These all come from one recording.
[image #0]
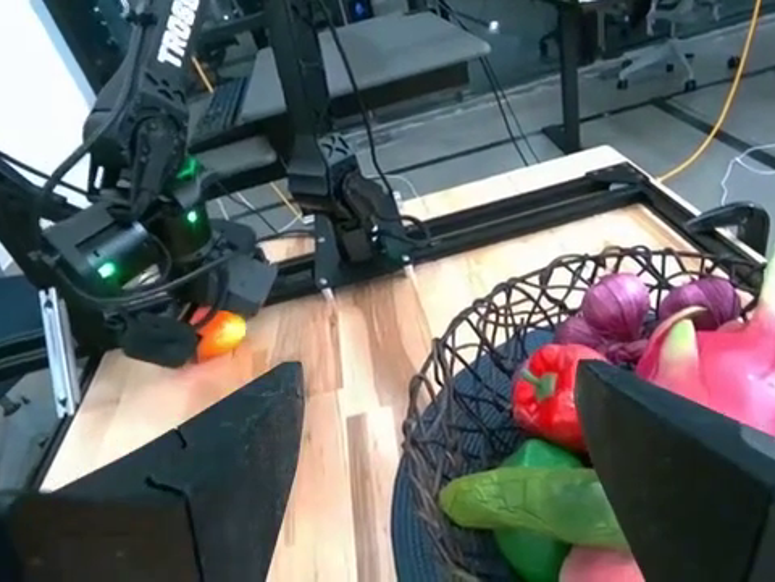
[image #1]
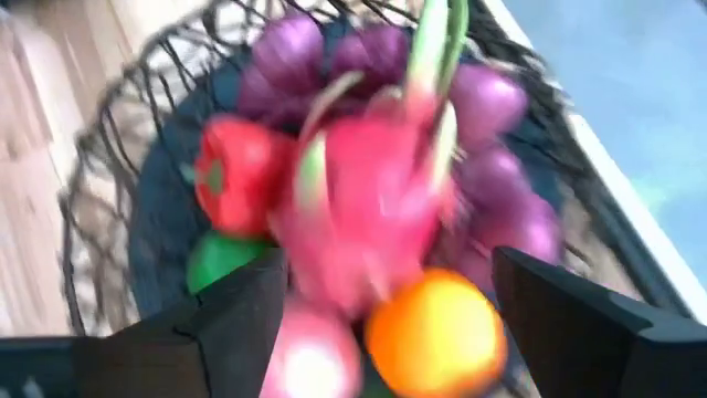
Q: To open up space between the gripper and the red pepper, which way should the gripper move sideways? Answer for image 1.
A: Right
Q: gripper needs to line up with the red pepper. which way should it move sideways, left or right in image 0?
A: Right
